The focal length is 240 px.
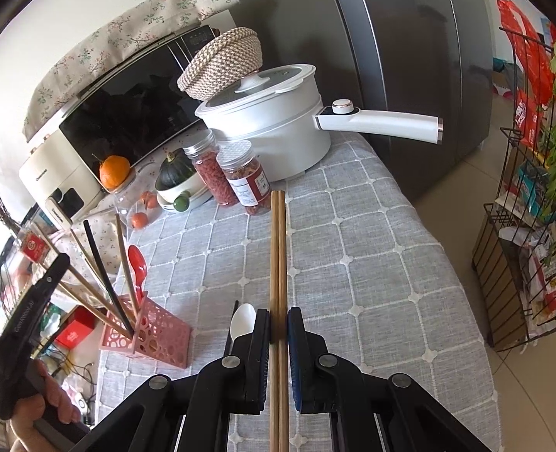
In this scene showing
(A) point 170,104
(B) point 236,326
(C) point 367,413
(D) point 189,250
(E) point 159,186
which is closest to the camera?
(C) point 367,413

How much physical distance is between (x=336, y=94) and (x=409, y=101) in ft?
0.58

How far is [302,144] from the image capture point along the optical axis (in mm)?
392

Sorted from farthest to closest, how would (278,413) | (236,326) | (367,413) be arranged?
(236,326), (278,413), (367,413)

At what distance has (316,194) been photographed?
38.9 centimetres

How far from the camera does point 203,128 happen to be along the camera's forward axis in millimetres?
613

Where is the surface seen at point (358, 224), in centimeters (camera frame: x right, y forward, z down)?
(11.4, 32.6, -0.4)

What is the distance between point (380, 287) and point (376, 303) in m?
0.02

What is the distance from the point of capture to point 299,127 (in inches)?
14.46

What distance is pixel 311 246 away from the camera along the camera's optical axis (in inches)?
12.88

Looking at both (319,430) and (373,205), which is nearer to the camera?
(319,430)

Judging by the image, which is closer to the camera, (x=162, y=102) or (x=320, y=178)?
(x=320, y=178)

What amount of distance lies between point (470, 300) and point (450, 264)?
0.34 m

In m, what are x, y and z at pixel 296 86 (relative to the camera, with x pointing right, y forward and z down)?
(0.026, 0.301, -0.203)

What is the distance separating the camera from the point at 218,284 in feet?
1.10

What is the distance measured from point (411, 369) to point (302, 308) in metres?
0.15

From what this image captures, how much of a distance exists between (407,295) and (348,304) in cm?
7.1

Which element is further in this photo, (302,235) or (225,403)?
(302,235)

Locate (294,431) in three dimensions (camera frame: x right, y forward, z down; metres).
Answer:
(0.016, 0.172, 0.203)

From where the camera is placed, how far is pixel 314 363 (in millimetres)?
72

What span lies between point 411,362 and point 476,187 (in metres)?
0.80

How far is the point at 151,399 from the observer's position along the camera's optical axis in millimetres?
50

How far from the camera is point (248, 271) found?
336mm
